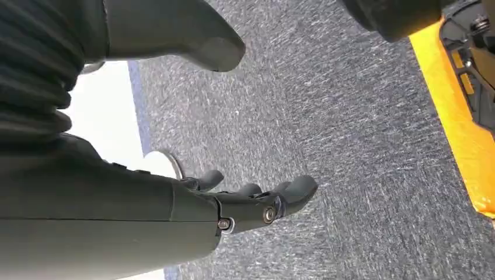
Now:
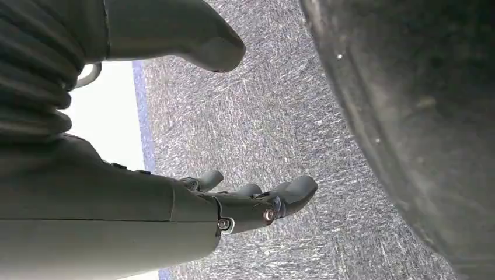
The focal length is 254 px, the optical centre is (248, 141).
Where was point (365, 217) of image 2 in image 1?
[351, 169]
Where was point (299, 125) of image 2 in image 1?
[290, 87]
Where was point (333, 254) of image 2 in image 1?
[322, 207]
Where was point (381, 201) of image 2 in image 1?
[366, 154]
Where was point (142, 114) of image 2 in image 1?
[136, 88]
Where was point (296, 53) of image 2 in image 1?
[286, 16]
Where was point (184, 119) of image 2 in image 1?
[178, 90]
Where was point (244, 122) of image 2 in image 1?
[237, 88]
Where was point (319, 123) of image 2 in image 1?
[309, 84]
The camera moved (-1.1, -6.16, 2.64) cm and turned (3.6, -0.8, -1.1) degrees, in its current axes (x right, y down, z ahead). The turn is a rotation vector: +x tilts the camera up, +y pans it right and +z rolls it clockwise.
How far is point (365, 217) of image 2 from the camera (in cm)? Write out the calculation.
Match in image 1: (351, 169)
Lens distortion: small
Corrected for the turn = (351, 169) rotated by (-3.6, 0.8, 1.1) degrees = (355, 188)
Shift in y = 188 - 217 = -29 px
Pixels from centre = 188 - 141 = 47 px
Depth = (focal length * move down - pixels from centre * move ahead) / shift = (254 * (-6.16) - 47 * 2.64) / (-29) = (-1564.64 - 124.08) / (-29) = -1688.72 / (-29) = 58.2 cm
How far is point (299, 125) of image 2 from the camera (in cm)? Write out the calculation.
Match in image 1: (290, 87)
Lens distortion: small
Corrected for the turn = (290, 87) rotated by (-3.6, 0.8, 1.1) degrees = (294, 104)
Shift in y = 104 - 125 = -21 px
Pixels from centre = 104 - 141 = -37 px
Depth = (focal length * move down - pixels from centre * move ahead) / shift = (254 * (-6.16) - (-37) * 2.64) / (-21) = (-1564.64 - (-97.68)) / (-21) = -1466.96 / (-21) = 69.9 cm
